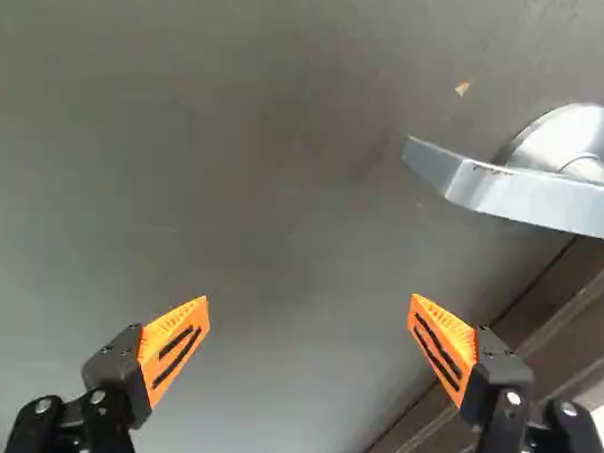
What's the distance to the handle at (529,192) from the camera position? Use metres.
about 0.130 m
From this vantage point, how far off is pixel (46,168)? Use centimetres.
about 19.9 cm
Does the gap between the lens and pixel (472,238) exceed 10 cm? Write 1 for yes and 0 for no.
1
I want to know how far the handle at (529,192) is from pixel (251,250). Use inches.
about 7.5 in
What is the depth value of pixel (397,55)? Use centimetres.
about 16.0 cm
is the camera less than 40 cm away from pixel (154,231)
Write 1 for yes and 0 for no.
1
